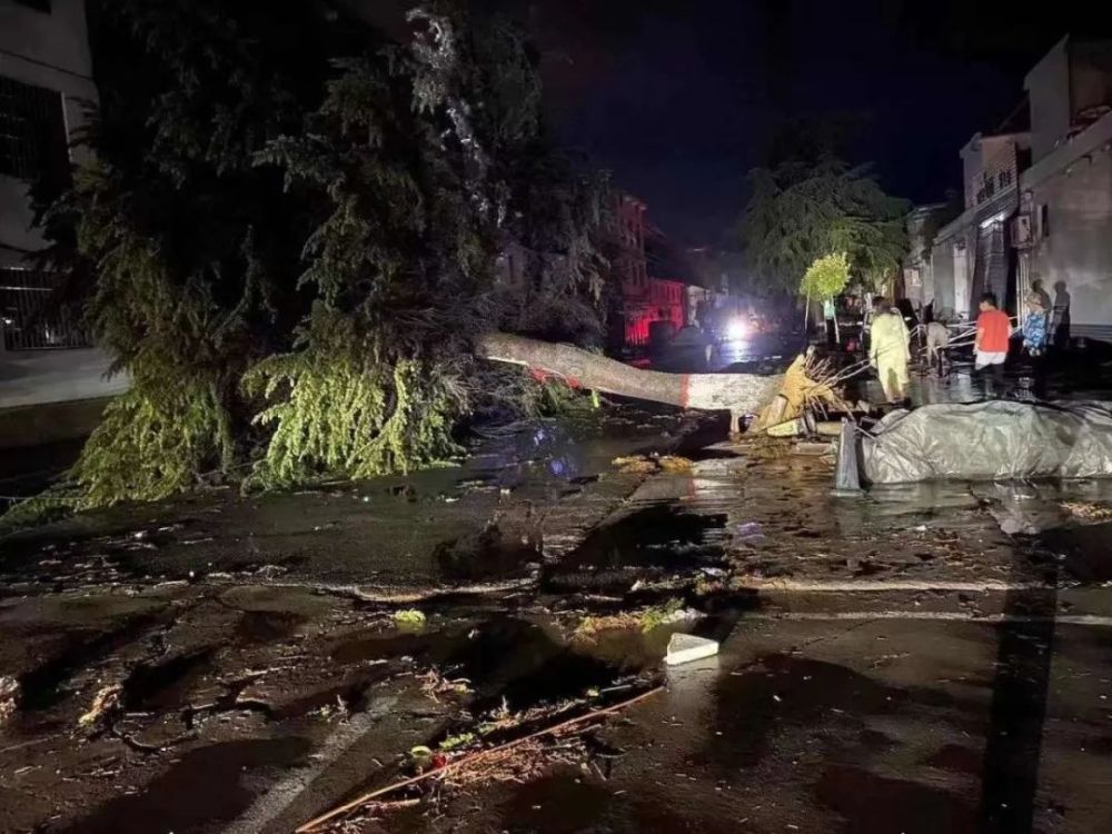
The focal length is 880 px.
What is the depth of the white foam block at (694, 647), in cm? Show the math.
Endpoints: (666, 648), (719, 651)
Real size ≈ 26.8 cm
Size in the image = √((719 − 666)² + (651 − 648)²) = 53 px
Distance = focal length × real size ÷ size in the image = 880 × 26.8 ÷ 53 = 445.0 cm
